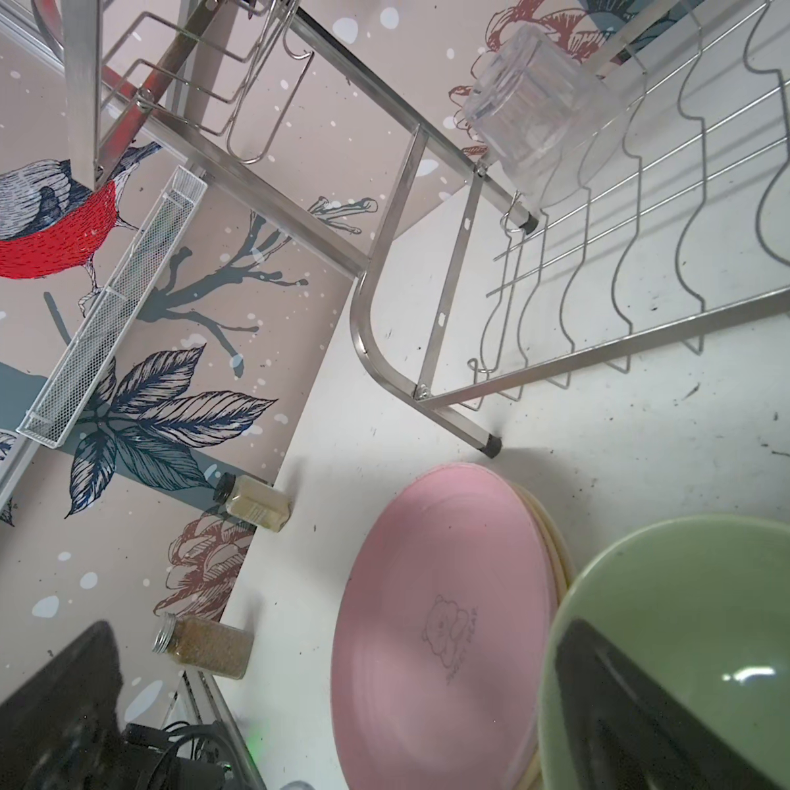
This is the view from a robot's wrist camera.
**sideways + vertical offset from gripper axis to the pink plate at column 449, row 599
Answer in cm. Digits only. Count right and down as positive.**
+7.6, +16.4

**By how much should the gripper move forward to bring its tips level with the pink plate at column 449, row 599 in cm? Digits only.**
14.4

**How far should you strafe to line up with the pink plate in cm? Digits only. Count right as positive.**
+7.6

